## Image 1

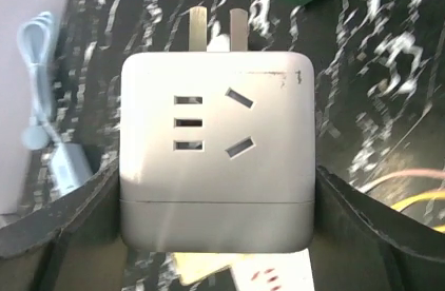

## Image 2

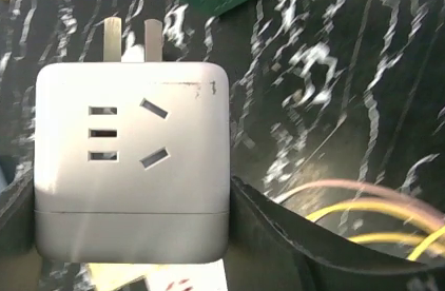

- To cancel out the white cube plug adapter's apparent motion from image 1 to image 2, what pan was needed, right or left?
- Left.
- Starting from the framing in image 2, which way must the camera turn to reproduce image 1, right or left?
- Left.
